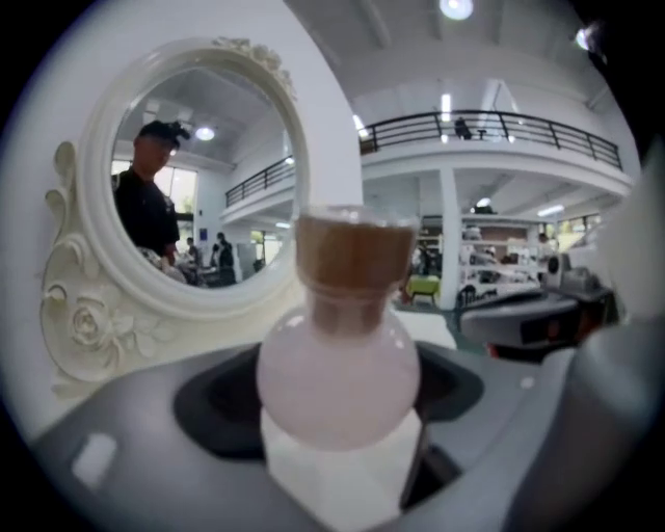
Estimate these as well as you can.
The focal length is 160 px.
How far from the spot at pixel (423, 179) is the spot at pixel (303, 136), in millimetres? 2948 millimetres
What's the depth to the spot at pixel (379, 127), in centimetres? 255.3 centimetres
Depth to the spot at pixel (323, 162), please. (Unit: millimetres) 511 millimetres
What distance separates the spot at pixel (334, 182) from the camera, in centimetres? 59.0 centimetres
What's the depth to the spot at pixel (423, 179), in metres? 2.444 metres
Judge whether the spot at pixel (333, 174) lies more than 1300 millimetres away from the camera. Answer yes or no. No
